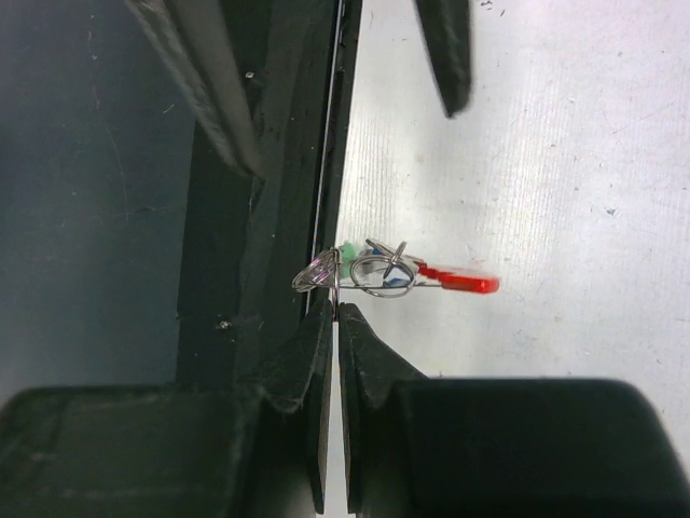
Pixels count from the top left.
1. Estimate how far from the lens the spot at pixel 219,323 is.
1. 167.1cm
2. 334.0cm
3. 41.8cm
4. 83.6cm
3. 41.8cm
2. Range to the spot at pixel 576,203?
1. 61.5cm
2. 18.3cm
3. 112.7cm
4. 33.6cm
4. 33.6cm
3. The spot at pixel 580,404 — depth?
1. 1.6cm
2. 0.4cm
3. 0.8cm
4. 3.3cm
4. 3.3cm
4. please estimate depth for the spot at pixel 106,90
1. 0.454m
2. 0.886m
1. 0.454m
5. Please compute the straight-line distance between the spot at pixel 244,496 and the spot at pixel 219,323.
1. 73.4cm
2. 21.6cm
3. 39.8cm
3. 39.8cm
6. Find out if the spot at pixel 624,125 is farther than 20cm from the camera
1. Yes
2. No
1. Yes
